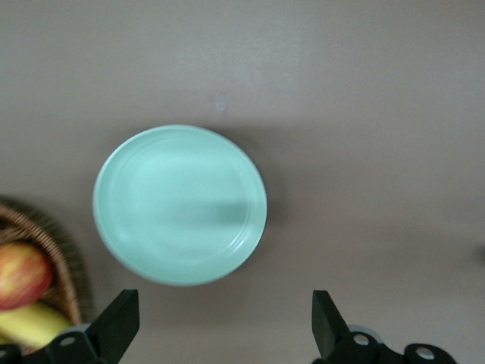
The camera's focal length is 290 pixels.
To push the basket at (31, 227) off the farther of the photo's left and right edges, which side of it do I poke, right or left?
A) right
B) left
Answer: B
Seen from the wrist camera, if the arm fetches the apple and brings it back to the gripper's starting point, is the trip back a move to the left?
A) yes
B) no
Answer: B
